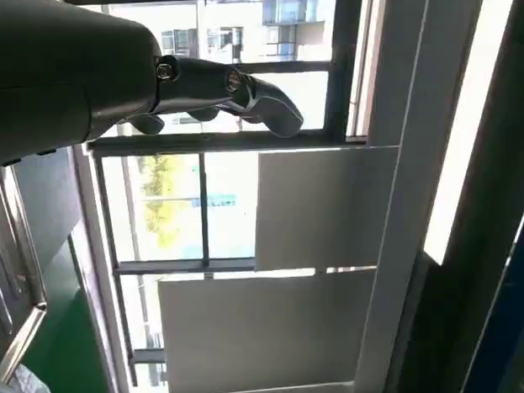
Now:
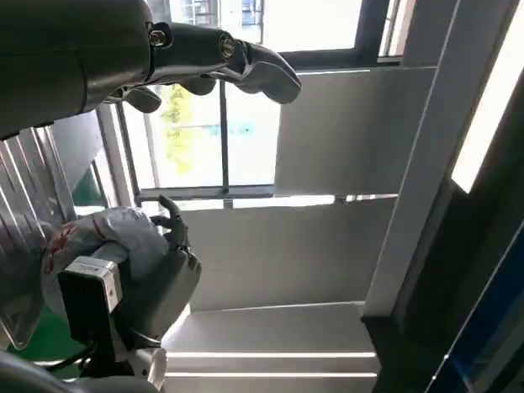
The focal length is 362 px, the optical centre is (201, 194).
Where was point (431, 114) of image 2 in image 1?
[399, 188]
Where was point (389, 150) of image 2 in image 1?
[363, 222]
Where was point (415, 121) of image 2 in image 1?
[385, 195]
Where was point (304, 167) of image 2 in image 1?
[285, 238]
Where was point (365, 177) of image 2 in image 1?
[343, 250]
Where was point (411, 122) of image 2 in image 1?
[382, 195]
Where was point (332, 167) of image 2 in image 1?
[311, 239]
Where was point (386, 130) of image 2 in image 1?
[359, 203]
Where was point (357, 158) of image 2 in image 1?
[334, 230]
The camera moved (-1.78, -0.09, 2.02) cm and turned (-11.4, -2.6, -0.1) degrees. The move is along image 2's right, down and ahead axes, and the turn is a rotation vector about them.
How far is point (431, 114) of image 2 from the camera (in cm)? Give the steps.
In image 1: (399, 188)
Lens distortion: small
Without the rotation = (399, 188) rotated by (11.4, 2.6, 0.1) degrees = (426, 114)
Disparity in x = 426 − 431 = -5 px, too small to triangulate
Depth by eye ≈ 193.1 cm
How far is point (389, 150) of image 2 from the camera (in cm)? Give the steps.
In image 1: (363, 222)
Lens distortion: small
Without the rotation = (363, 222) rotated by (11.4, 2.6, 0.1) degrees = (384, 150)
Disparity in x = 384 − 389 = -5 px, too small to triangulate
Depth by eye ≈ 205.2 cm
